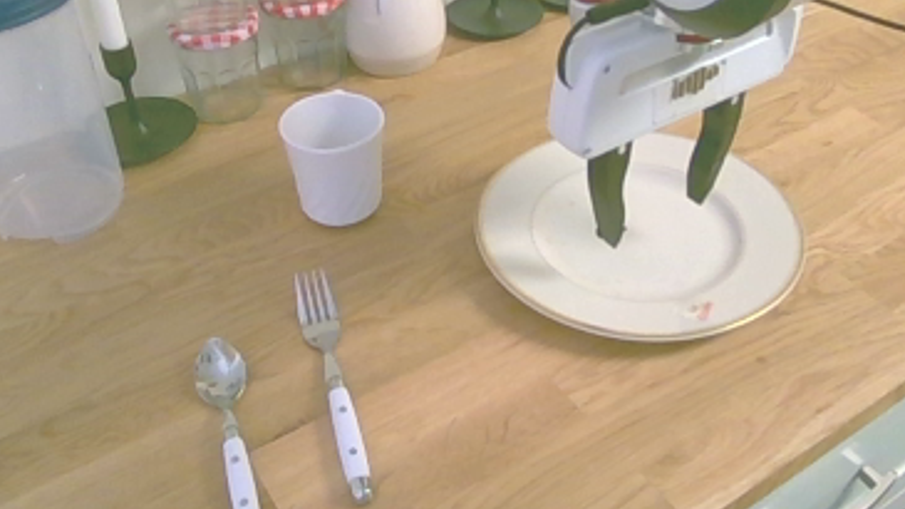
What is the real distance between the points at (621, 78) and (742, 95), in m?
0.135
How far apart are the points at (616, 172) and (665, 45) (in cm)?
9.4
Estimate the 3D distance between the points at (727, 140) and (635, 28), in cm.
15.4
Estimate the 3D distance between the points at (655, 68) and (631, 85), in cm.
2.1
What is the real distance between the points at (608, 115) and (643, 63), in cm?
3.8
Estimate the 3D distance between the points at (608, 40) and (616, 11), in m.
0.018
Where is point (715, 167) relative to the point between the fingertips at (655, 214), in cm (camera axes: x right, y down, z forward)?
4.2, -3.5, -0.6
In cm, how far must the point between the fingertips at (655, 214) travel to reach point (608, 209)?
6.1
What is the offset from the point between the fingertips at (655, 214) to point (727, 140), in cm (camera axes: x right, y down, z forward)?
4.9, -5.4, -1.4
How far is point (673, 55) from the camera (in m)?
0.614
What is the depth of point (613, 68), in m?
0.583
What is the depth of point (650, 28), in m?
0.593
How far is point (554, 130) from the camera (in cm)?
61.1
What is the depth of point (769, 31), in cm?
66.0
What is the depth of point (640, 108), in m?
0.617
